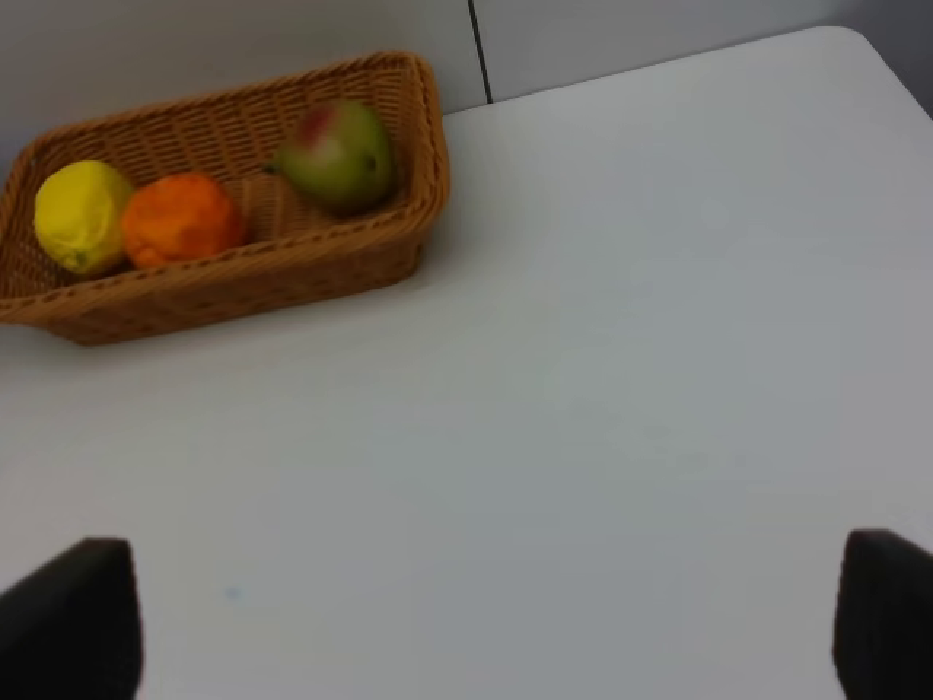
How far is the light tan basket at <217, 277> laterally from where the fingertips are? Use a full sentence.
To line the gripper up with the light tan basket at <217, 277>, it needs to move 14.3 centimetres left.
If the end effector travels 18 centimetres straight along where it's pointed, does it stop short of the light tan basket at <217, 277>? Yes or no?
yes
